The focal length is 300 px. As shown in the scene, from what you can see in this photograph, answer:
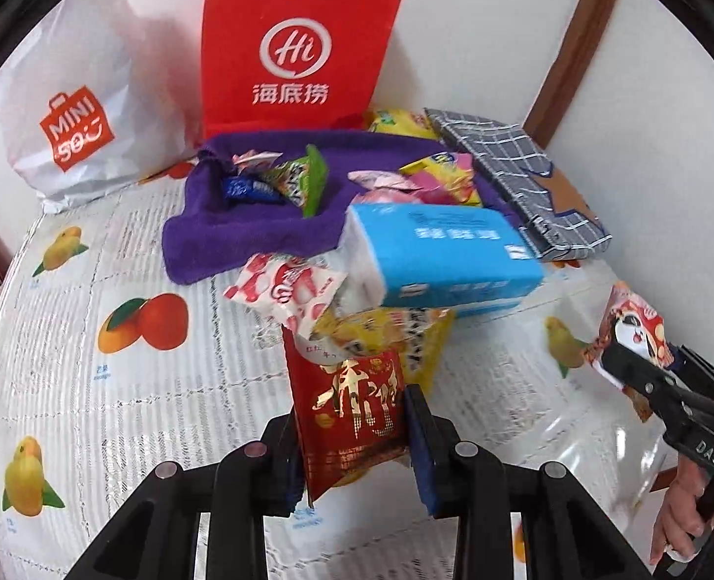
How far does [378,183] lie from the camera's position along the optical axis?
0.316 meters

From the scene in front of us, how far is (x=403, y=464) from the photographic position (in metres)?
0.157

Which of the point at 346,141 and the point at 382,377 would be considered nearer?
the point at 382,377

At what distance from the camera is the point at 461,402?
193mm

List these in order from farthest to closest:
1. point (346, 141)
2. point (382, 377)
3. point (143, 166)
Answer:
point (346, 141) > point (143, 166) > point (382, 377)

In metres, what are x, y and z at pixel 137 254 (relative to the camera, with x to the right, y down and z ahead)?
(-0.202, -0.038, 0.224)

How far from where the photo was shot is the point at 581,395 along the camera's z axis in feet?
0.688

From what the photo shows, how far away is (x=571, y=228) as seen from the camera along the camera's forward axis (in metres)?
0.384

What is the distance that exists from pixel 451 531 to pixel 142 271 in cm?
30.5

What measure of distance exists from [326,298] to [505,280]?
0.134 metres

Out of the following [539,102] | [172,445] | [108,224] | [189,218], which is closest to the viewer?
[172,445]

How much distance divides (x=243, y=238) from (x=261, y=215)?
0.212 ft

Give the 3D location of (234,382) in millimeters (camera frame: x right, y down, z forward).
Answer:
(-78, 58, 175)

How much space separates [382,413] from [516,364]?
17.9 centimetres

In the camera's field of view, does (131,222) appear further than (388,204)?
Yes

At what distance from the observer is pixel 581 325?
27.3 centimetres

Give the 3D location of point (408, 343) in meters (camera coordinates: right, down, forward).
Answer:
(0.029, 0.030, 0.166)

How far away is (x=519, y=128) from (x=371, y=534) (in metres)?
0.659

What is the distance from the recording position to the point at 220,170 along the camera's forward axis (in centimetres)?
28.1

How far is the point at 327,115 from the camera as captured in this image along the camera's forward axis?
1.173 feet

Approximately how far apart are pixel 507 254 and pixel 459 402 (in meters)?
0.121

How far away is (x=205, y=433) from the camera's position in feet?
0.490

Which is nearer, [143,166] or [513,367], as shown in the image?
[513,367]
